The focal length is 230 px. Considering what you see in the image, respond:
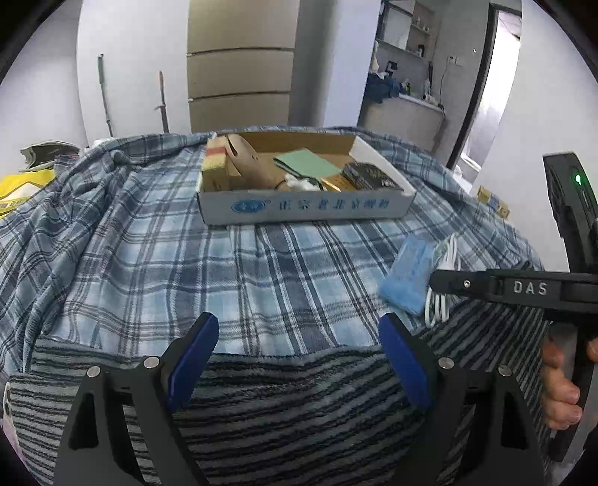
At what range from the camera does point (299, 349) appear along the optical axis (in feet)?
0.479

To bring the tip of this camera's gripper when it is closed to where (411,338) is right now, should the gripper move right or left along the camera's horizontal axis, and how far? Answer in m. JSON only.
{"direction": "right", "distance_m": 0.048}

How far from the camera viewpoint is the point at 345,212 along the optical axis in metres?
0.240

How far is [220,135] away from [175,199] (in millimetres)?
130

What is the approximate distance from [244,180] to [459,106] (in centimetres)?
209.4

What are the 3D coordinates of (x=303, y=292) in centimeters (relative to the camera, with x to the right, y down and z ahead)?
(0.4, 3.2, 18.0)

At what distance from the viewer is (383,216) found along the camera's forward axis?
0.258 meters

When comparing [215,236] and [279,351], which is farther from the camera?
[215,236]

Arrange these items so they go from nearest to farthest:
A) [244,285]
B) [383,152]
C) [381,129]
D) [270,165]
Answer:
1. [244,285]
2. [270,165]
3. [383,152]
4. [381,129]

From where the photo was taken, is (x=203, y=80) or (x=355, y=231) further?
(x=203, y=80)

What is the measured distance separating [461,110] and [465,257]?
1.950m

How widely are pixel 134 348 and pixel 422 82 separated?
2397 millimetres

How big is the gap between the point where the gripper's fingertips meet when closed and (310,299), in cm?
4.7

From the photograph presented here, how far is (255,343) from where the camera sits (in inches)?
5.66

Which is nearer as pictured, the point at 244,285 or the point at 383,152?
the point at 244,285

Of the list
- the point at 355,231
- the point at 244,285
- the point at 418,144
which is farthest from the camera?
the point at 418,144

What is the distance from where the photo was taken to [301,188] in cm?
23.6

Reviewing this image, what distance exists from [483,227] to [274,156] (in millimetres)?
348

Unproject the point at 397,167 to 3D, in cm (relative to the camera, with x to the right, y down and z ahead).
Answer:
(18.1, -15.6, 37.3)

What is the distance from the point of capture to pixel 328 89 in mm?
1080

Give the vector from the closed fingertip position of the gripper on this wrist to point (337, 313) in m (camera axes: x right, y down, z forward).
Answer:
(0.030, 0.012, 0.040)

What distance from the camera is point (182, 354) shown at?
0.234ft

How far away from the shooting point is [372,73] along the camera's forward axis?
1.066 metres

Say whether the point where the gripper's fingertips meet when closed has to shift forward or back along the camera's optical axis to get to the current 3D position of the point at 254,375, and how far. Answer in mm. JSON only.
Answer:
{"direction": "back", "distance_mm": 21}

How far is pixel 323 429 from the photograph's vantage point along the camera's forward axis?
0.293 feet

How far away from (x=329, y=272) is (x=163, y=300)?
0.141m

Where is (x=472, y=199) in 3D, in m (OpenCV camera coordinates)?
(0.289, -0.089, 0.294)
